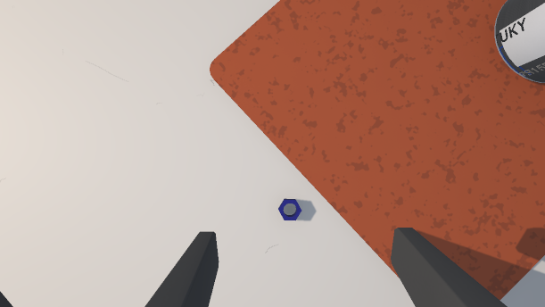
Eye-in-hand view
I'm wondering how far the spot at pixel (403, 144) is from the nut located at (294, 214). Measure in centimetres.

9 centimetres.

So is the spot at pixel (403, 144) further from the camera than 8 centimetres, would you say? Reply YES or NO.

YES.

How far is the nut located at (294, 214) from where the picture was taken, in centimetres?

17 centimetres.

How far into the scene is the spot at pixel (459, 98), counting from the camera, in centimetres?

18 centimetres.

how far away is the spot at pixel (415, 216) from the camera in this shot
Measure in centimetres.

17 centimetres.

